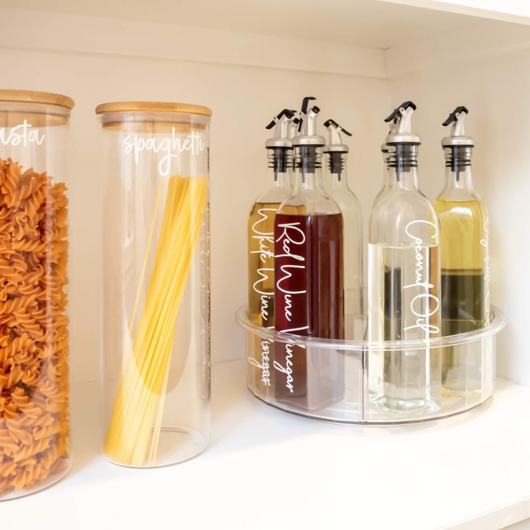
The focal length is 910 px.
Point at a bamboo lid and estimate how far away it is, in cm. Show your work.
Pixel: (152, 107)
Edges: (97, 106), (210, 108)
Apparent size = sqrt((210 - 97)^2 + (108 - 106)^2) = 113 px
Physical size ≈ 9.9 cm
Depth = focal length * physical size / apparent size = 910 * 9.9 / 113 = 79.7 cm
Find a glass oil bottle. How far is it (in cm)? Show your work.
Pixel: (308, 280)
Edges: (308, 97), (308, 409)
Apparent size = 409 - 97 = 312 px
Physical size ≈ 30.8 cm
Depth = focal length * physical size / apparent size = 910 * 30.8 / 312 = 89.8 cm
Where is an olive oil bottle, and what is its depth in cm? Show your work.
Pixel: (461, 261)
Edges: (459, 106), (463, 395)
Apparent size = sqrt((463 - 459)^2 + (395 - 106)^2) = 289 px
Physical size ≈ 30.5 cm
Depth = focal length * physical size / apparent size = 910 * 30.5 / 289 = 96.0 cm
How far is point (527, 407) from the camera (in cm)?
94.5
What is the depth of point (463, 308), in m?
0.96
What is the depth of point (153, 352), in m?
0.81
